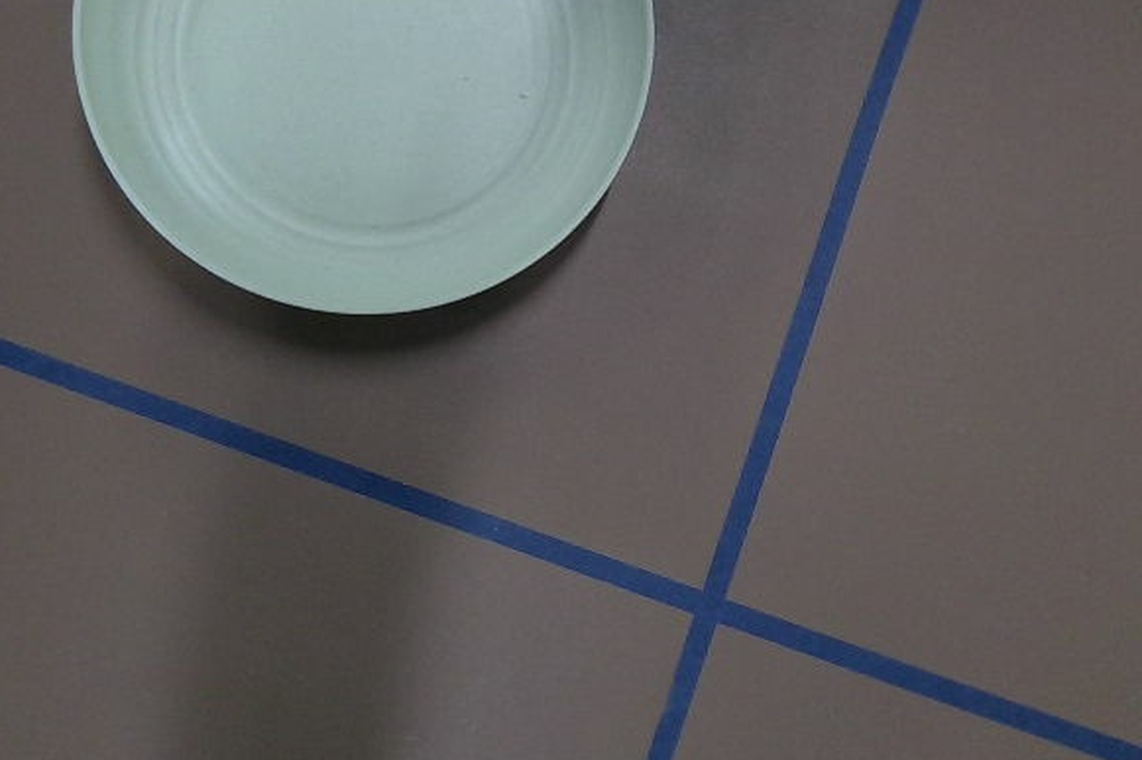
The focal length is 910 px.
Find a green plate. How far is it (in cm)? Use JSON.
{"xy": [362, 69], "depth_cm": 38.2}
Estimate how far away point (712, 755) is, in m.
0.375
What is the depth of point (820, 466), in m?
0.383
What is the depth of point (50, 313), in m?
0.378
